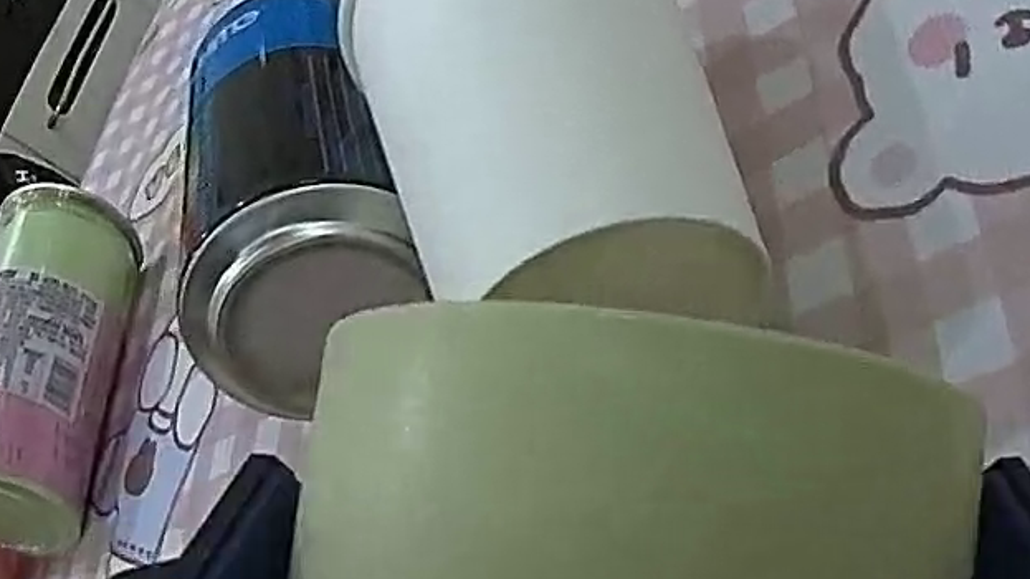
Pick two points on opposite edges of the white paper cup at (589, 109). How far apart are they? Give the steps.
Physical size ≈ 5.6 cm
Edge pixels: (391, 176), (703, 71)
Size in the image = √((703 − 391)² + (176 − 71)²) = 329 px
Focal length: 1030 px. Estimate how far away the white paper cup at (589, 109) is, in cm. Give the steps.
Distance = focal length × physical size ÷ size in the image = 1030 × 5.6 ÷ 329 = 17.5 cm
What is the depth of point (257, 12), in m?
0.263
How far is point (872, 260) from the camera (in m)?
0.170
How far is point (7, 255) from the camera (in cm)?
34.0
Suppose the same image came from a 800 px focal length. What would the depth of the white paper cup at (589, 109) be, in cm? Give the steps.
Distance = focal length × physical size ÷ size in the image = 800 × 5.6 ÷ 329 = 13.6 cm
